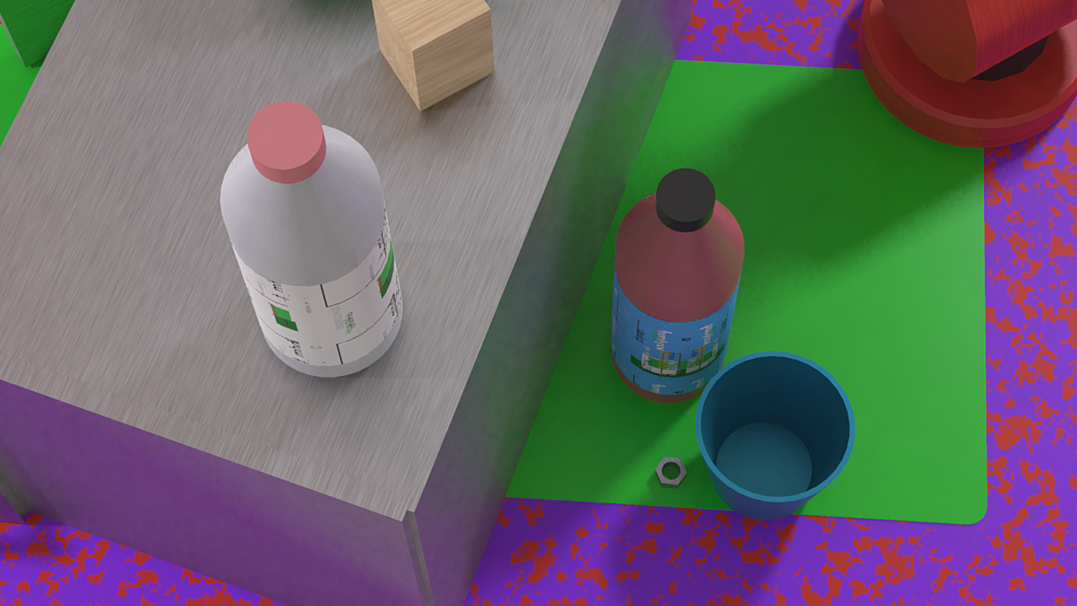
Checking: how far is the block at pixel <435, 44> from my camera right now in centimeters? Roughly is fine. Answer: 103 centimeters
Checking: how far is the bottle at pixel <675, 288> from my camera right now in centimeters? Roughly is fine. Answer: 115 centimeters
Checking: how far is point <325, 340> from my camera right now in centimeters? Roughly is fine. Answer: 98 centimeters
